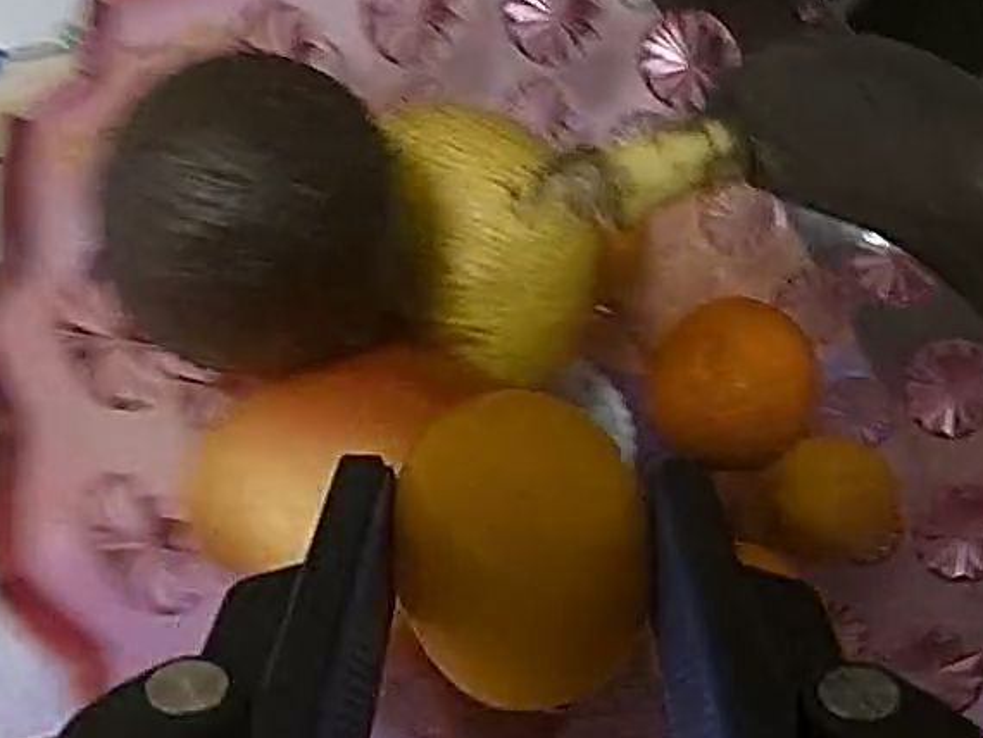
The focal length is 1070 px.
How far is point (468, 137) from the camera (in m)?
0.221
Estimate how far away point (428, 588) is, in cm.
11.1
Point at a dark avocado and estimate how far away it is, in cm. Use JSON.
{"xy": [247, 187], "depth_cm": 15.9}
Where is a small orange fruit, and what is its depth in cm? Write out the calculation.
Location: (735, 375)
Edge pixels: (673, 326), (790, 443)
Span in the image = sqrt((790 - 673)^2 + (443 - 326)^2) = 165 px
Actual span ≈ 4.2 cm
Depth = focal length * actual span / span in the image = 1070 * 4.2 / 165 = 27.2 cm
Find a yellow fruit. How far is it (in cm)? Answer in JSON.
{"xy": [514, 506], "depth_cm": 10.9}
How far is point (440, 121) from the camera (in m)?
0.224
